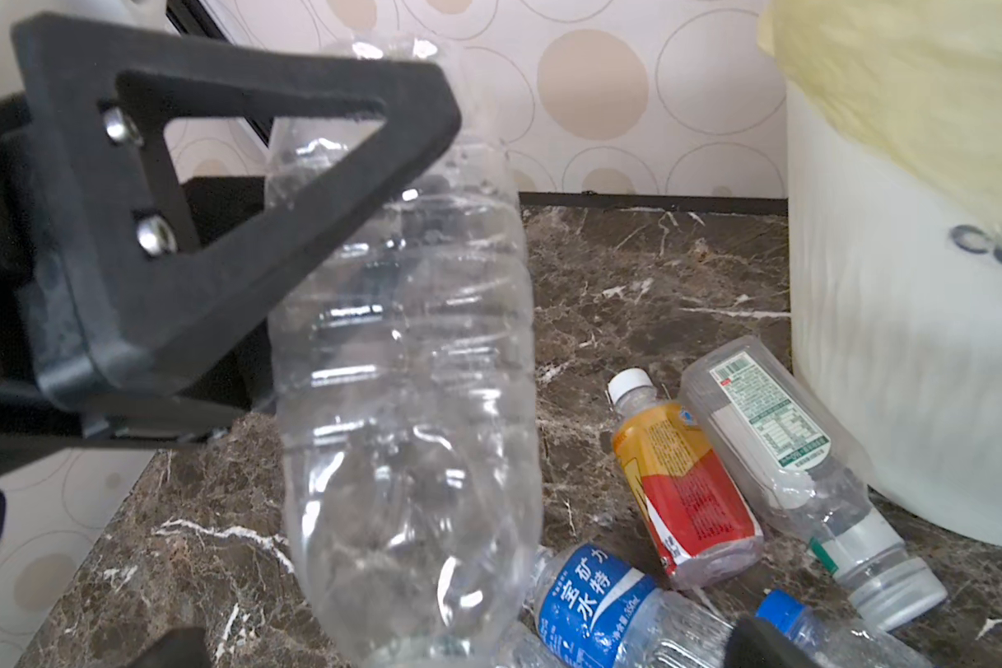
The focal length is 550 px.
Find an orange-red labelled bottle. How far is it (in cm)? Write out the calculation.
Location: (686, 489)
Edge pixels: (632, 493), (716, 456)
Size in pixels = sqrt((716 - 632)^2 + (493 - 456)^2) = 92 px
Physical size ≈ 5.4 cm
Distance from the camera = focal length * physical size / size in pixels = 550 * 5.4 / 92 = 32.3 cm
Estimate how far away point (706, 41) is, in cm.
43.4
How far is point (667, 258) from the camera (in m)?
0.491
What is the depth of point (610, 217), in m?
0.542
